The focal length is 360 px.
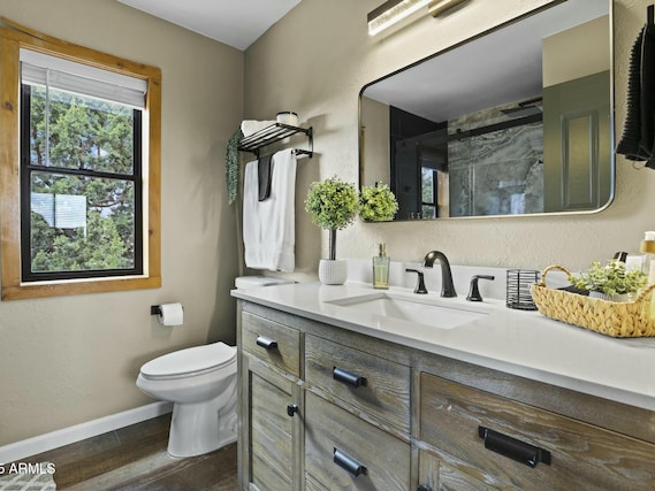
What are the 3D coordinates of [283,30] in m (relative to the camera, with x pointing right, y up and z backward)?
(-0.27, 1.37, -2.30)

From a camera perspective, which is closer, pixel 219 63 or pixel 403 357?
pixel 403 357

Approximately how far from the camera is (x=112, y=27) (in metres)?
2.17

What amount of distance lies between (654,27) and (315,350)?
1143mm

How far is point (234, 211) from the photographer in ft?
8.85

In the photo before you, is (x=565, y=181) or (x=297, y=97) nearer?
(x=565, y=181)

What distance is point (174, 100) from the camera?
94.2 inches

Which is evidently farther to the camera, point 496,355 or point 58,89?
point 58,89

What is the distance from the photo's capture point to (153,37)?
91.0 inches

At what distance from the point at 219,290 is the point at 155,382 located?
896 millimetres

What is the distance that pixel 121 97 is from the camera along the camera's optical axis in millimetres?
2249

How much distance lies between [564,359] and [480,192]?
797 millimetres

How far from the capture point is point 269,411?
1.32 meters

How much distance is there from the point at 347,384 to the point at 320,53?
5.83ft

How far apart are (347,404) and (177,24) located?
2.56 metres

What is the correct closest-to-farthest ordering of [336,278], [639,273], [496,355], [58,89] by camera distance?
1. [496,355]
2. [639,273]
3. [336,278]
4. [58,89]

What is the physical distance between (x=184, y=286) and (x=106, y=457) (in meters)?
1.00

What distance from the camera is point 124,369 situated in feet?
7.32

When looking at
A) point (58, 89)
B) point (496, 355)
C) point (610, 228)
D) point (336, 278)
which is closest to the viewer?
point (496, 355)

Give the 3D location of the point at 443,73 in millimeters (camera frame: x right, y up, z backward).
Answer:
(463, 686, -1413)

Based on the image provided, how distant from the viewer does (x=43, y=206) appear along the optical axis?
2.08 meters

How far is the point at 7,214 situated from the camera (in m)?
1.88

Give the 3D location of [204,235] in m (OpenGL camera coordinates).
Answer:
(-0.85, 0.07, -2.54)
